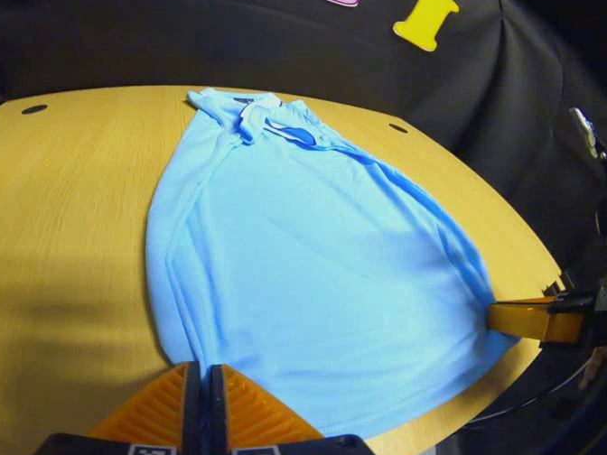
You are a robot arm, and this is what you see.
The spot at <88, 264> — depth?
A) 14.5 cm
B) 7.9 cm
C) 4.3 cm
A)

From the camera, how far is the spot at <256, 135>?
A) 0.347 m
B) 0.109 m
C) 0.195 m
A)

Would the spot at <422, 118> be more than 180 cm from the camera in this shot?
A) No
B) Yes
A)

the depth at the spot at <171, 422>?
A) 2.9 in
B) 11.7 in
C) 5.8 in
A)

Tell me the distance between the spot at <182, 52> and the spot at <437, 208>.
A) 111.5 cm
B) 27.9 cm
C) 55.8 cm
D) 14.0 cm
C)

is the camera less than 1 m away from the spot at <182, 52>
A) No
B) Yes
B)

